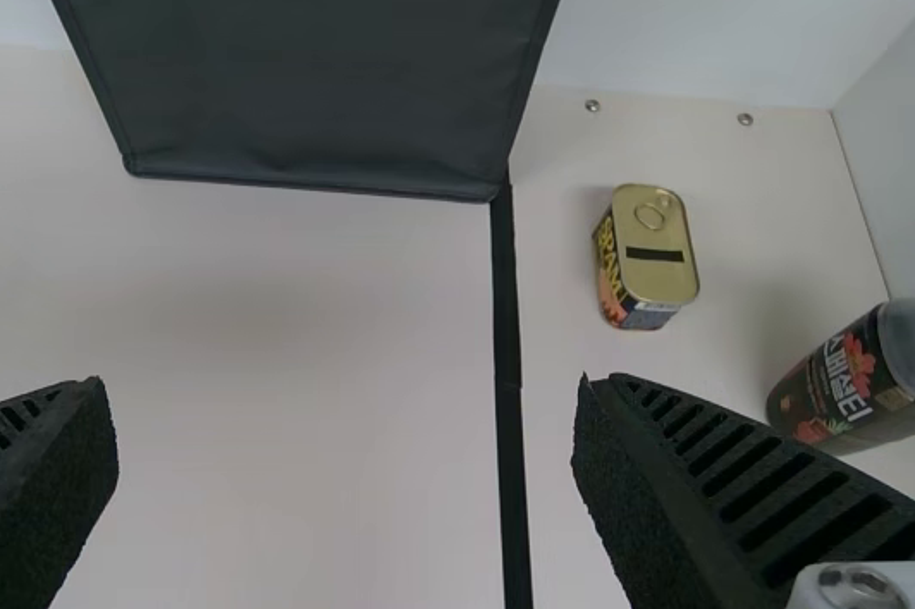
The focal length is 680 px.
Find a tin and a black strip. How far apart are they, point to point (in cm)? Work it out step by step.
Tin: at (642, 236), depth ≈ 48.3 cm
Black strip: at (504, 282), depth ≈ 51.1 cm
Offset across the image ≈ 9.9 cm
Depth offset = 51.1 − 48.3 = 2.8 cm
Straight-line distance = √(offset across the image² + depth offset²) = √(9.9² + 2.8²) = 10.3 cm
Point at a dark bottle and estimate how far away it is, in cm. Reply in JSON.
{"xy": [867, 391], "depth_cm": 38.7}
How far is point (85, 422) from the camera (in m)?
0.10
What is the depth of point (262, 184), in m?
0.53
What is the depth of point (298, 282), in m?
0.50
